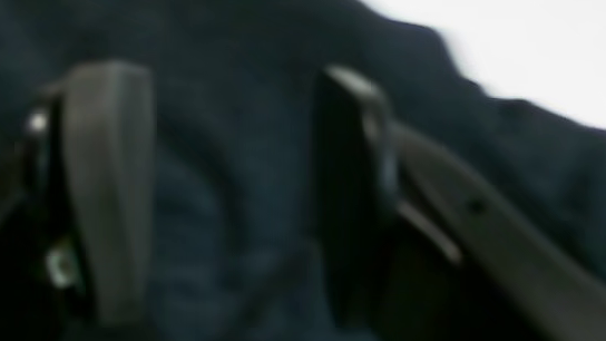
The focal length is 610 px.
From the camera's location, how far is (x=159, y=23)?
0.180m

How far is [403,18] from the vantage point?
0.200m

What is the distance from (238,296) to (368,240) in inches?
3.04

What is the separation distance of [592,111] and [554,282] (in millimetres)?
149

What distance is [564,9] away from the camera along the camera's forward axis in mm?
208

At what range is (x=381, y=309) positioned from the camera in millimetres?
95

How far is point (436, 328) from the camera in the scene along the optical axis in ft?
0.265

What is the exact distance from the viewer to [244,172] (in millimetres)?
167

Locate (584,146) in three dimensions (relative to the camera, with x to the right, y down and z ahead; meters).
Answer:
(0.082, -0.007, 0.192)

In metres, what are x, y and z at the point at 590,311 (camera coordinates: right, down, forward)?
(0.029, 0.014, 0.066)

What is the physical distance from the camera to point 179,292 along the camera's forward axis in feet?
0.514

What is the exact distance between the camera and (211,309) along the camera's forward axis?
0.511 ft

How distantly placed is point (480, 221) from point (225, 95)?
10.7cm

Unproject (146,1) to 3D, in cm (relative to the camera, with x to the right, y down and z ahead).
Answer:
(-4.9, -5.2, 18.4)

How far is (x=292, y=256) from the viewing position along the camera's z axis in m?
0.163
